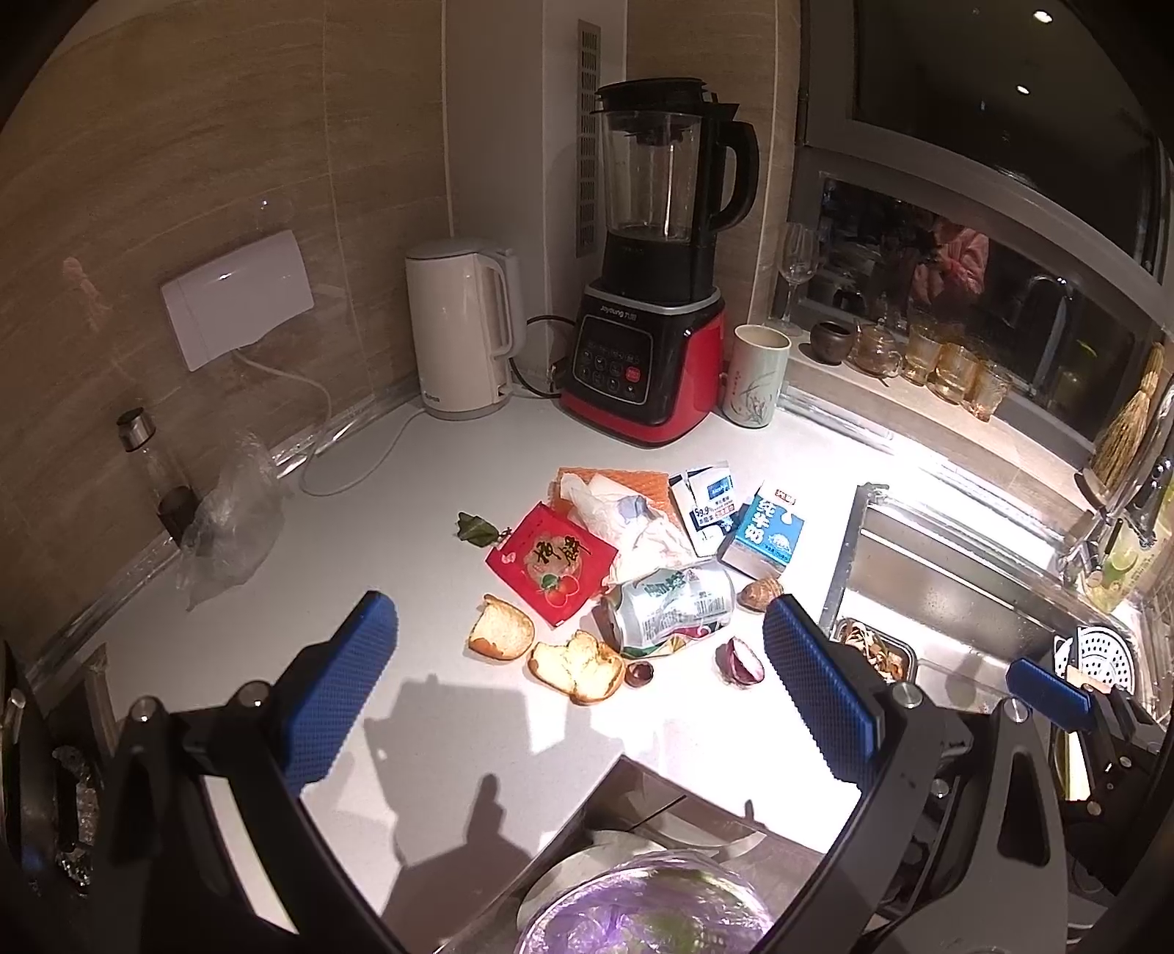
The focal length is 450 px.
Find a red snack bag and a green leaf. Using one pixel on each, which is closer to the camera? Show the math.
Red snack bag: at (556, 564), depth ~ 43.7 cm
Green leaf: at (475, 531), depth ~ 48.1 cm
Compare the depths: 43.7 < 48.1
Answer: red snack bag
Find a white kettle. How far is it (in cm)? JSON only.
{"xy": [462, 282], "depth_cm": 53.1}
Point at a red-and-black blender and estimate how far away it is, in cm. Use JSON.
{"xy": [646, 369], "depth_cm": 55.3}
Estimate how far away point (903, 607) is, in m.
0.58
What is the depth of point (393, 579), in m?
0.44
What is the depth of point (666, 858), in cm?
34.7
